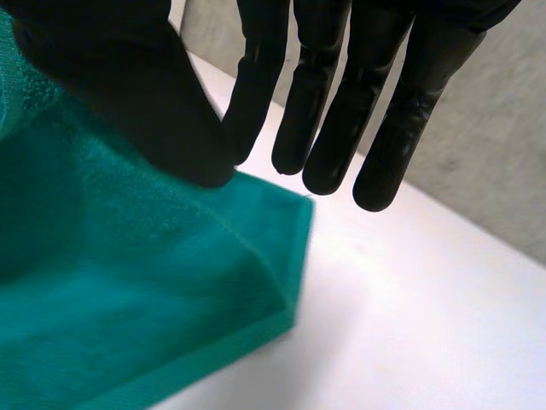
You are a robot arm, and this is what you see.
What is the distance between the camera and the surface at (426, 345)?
30.5 centimeters

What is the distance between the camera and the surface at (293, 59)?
77.2 centimeters

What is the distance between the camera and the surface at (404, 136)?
11.6 centimeters

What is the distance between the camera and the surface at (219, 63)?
90.1 centimeters

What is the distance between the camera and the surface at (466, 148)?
61.7 centimeters

